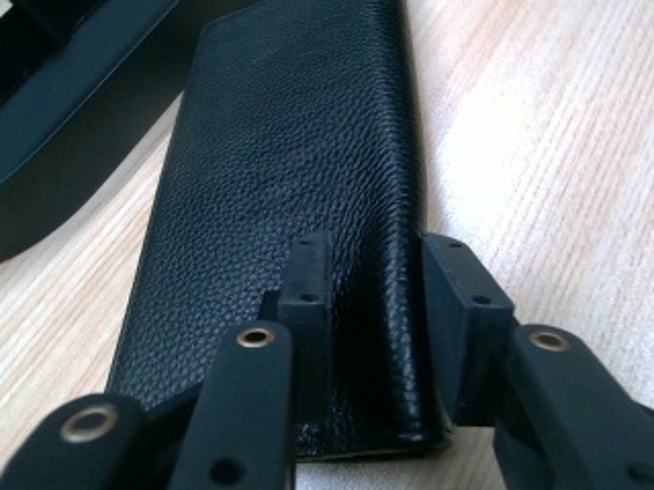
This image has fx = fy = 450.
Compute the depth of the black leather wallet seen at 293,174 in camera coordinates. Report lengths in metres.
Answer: 0.132
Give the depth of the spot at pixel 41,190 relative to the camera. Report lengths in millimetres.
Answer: 188
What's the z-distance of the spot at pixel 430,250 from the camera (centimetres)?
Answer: 9.0
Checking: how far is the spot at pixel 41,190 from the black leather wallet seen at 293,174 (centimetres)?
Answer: 12.3
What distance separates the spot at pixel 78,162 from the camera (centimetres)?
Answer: 19.3
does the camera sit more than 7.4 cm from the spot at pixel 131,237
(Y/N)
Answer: Y
